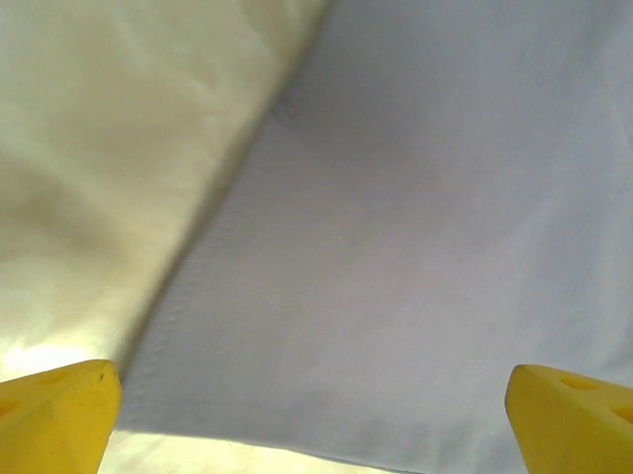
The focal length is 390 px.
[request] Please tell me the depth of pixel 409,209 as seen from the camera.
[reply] 17.7 cm.
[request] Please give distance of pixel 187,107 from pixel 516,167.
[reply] 16.8 cm.
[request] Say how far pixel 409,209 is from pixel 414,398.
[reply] 10.1 cm.
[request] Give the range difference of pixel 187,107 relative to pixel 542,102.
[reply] -7.5 cm.
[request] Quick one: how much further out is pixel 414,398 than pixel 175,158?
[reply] 7.4 cm.
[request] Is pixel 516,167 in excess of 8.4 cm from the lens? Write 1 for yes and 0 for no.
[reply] 1
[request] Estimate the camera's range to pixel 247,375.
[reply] 15.7 cm.
